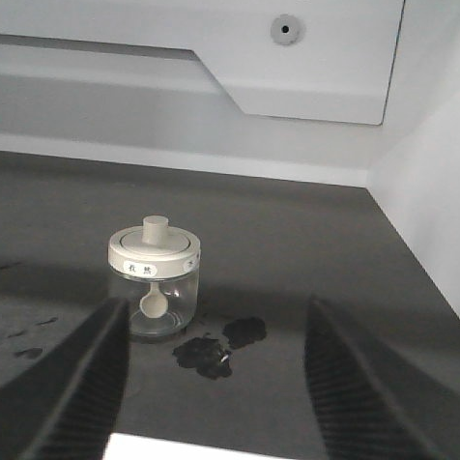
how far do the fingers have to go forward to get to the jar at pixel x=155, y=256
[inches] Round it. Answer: 10 inches
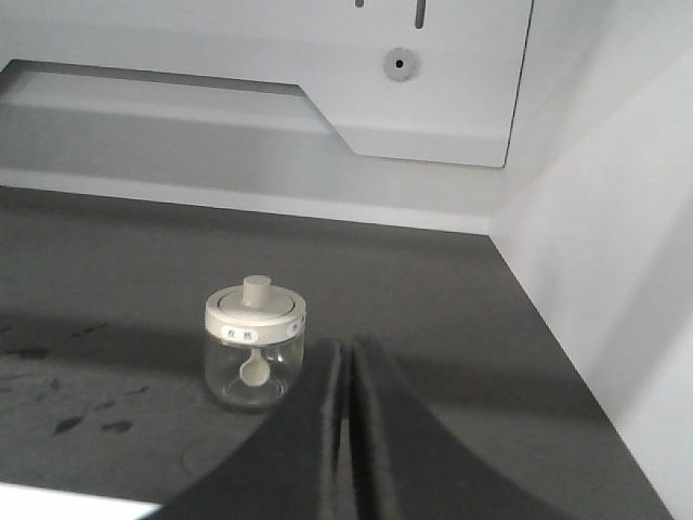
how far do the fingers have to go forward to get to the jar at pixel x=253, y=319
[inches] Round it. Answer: 10 inches
